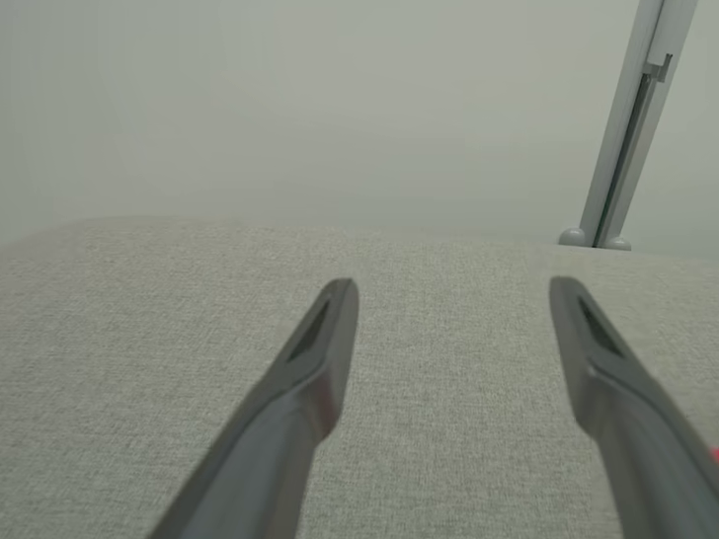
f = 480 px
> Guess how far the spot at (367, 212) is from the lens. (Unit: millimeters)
Its depth is about 758 mm.
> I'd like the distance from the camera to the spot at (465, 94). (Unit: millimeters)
635 mm, roughly.
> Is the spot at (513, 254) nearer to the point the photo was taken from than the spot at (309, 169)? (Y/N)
Y.
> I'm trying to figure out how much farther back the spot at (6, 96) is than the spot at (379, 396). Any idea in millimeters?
Just about 526 mm.
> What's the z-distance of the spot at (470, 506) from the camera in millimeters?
192 mm or so.
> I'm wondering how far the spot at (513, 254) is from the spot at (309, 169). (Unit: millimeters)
approx 431 mm
